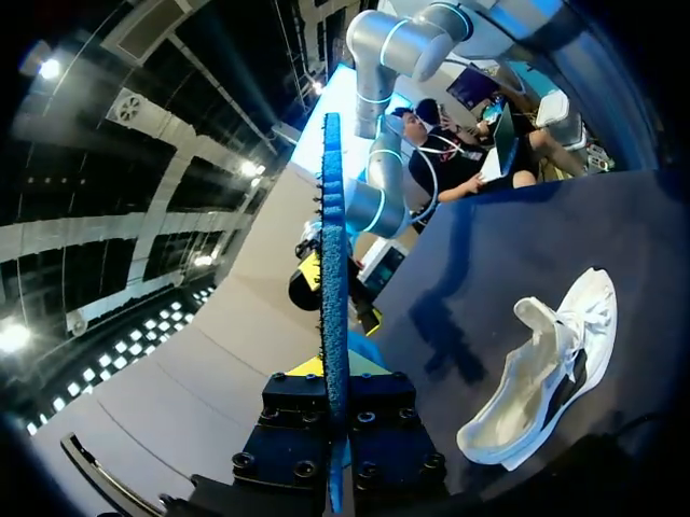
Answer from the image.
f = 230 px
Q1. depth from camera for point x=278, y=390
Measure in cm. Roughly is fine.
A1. 7 cm

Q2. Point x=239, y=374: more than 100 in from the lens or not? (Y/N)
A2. N

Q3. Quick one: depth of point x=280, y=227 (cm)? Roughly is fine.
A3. 239 cm

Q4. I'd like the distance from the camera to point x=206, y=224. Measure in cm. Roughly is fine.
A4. 513 cm

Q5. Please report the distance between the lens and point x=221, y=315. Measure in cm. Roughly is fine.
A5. 232 cm

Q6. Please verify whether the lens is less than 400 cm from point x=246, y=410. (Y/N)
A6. Y

